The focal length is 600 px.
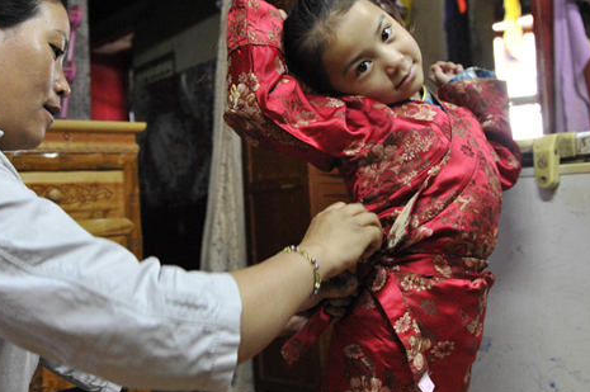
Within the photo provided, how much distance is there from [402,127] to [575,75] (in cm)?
174

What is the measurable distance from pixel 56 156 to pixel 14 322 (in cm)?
125

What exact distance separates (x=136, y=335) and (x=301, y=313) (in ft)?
2.04

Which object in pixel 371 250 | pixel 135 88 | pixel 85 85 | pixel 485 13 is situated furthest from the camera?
pixel 135 88

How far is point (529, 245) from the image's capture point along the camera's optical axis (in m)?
1.47

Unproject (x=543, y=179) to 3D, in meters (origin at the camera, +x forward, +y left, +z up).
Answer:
(1.44, -0.57, 0.04)

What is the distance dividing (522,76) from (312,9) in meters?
3.44

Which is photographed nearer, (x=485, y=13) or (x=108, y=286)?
(x=108, y=286)

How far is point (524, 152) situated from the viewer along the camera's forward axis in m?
1.48

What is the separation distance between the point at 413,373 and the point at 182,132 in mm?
3238

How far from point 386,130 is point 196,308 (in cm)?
59

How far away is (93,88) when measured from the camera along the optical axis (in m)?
6.63

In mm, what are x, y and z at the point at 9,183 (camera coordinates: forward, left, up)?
(648, 316, 14)

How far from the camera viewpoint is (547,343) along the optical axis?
146 cm

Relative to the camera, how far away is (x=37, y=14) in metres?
0.85

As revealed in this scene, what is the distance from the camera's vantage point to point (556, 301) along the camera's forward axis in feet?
4.74

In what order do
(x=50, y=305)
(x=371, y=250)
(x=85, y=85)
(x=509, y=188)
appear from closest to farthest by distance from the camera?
(x=50, y=305)
(x=371, y=250)
(x=509, y=188)
(x=85, y=85)

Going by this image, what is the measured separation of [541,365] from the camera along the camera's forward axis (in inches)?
57.5

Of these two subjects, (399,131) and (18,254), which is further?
(399,131)

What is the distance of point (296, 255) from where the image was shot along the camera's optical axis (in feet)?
2.53

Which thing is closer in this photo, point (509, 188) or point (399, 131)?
point (399, 131)

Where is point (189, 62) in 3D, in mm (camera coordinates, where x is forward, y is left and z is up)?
(4357, 780, 986)

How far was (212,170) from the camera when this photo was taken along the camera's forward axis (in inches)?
121
